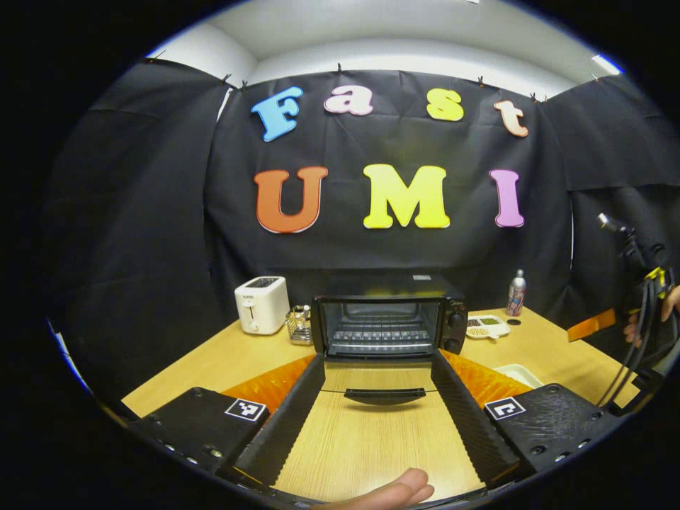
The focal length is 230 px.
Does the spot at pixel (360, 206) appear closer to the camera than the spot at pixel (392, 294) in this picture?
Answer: No.
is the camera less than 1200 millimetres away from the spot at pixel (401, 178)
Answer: Yes.
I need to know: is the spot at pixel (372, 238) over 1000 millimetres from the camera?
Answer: No.
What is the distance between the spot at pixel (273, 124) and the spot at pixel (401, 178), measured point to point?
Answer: About 639 millimetres.
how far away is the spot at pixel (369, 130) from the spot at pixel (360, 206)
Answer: About 381 millimetres.
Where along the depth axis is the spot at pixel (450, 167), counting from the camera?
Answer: About 776 millimetres.
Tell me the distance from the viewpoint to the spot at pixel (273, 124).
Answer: About 831 millimetres.
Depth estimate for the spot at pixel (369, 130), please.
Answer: About 809 millimetres.
